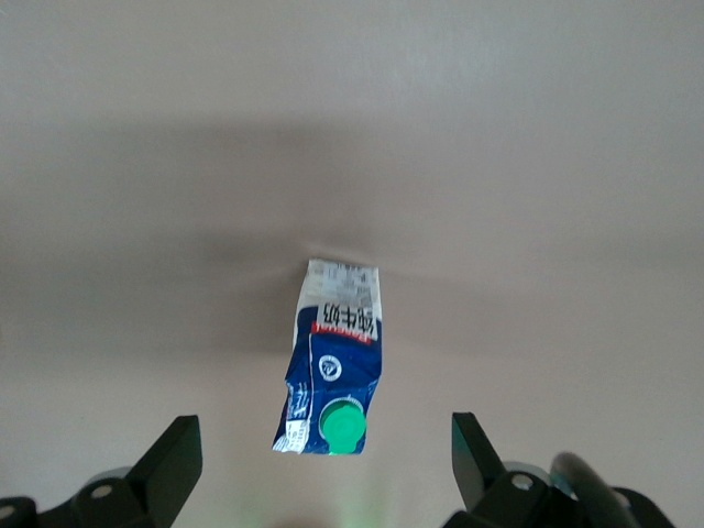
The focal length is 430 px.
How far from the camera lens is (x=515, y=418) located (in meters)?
0.543

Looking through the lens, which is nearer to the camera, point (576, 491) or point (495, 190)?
point (576, 491)

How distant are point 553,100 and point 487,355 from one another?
0.286 metres

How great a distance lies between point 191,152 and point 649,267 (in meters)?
0.500

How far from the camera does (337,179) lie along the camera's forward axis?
428 mm

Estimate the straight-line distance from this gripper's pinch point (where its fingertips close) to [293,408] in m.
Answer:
0.130

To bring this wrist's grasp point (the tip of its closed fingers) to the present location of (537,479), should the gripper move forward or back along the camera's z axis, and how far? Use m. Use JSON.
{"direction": "back", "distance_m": 0.059}

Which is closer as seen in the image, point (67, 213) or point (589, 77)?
point (589, 77)

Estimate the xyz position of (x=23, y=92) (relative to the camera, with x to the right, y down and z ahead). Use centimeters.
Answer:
(-31.1, -16.2, 39.6)

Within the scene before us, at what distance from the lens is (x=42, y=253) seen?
0.456 m

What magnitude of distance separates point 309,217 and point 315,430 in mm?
224

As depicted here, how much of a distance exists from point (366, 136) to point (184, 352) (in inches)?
12.83

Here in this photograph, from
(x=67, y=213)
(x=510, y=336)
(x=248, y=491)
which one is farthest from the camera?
(x=248, y=491)

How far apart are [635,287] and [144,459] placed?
1.695 ft

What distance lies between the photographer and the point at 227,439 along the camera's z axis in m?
0.554

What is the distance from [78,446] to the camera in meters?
0.558

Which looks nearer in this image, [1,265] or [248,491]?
[1,265]

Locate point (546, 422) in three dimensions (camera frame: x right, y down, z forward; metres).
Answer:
(0.247, 0.203, 0.546)

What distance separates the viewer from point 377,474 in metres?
0.579

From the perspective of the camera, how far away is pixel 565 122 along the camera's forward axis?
1.337ft

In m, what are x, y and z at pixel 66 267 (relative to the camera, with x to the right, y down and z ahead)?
(-0.316, 0.002, 0.462)

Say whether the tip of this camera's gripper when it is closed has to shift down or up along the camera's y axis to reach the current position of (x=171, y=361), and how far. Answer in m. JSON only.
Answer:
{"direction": "down", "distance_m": 0.055}

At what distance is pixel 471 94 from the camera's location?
39.8 centimetres

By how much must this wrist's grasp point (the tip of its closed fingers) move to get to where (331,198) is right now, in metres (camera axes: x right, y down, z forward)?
(-0.013, -0.128, 0.272)

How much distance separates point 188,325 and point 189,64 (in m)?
0.276

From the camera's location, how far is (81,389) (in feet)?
1.718

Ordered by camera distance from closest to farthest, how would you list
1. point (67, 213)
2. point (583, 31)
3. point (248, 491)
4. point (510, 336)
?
1. point (583, 31)
2. point (67, 213)
3. point (510, 336)
4. point (248, 491)
